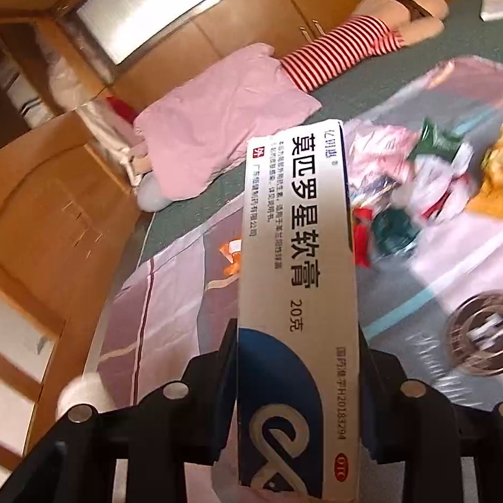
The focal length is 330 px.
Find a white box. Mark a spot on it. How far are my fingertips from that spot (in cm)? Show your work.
Where the fingertips would meet: at (299, 335), depth ~ 12.9 cm
White box: at (299, 435), depth ~ 9.2 cm
Ahead = object depth - fingertip depth = 9.2 - 12.9 = -3.7 cm
Right of the fingertips ~ 0.0 cm
Down from the fingertips ~ 2.4 cm
Straight-line distance = sqrt(ahead**2 + right**2 + down**2) = sqrt((-3.7)**2 + 0.0**2 + 2.4**2) = 4.4 cm
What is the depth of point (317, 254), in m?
0.11
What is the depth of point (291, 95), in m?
0.86
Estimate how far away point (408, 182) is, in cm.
32.5
